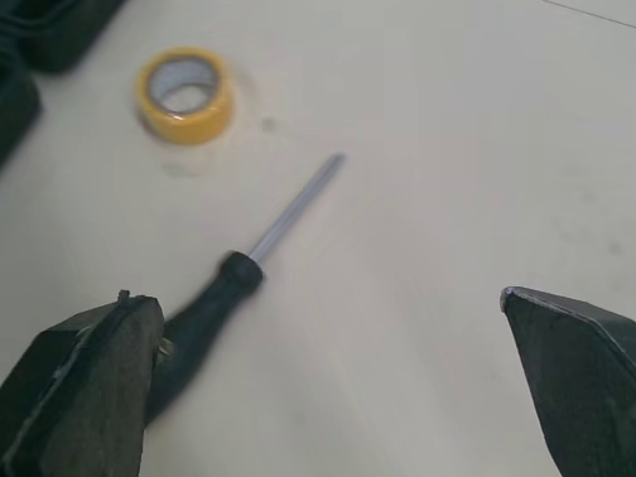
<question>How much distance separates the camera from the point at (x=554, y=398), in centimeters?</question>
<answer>Looking through the camera, the point at (x=554, y=398) is about 8.2 cm away.</answer>
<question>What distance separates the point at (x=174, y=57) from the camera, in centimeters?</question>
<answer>Seen from the camera, the point at (x=174, y=57) lies at a depth of 25.2 cm.</answer>
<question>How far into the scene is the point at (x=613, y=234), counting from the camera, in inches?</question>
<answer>Relative to the camera, the point at (x=613, y=234) sits at a depth of 9.1 in.</answer>
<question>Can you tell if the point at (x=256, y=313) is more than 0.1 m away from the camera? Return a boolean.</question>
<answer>true</answer>
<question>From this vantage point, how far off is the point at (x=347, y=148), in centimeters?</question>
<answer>The point at (x=347, y=148) has a depth from the camera of 24.8 cm.</answer>
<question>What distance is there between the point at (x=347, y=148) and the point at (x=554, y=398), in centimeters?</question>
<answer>The point at (x=347, y=148) and the point at (x=554, y=398) are 18.3 cm apart.</answer>
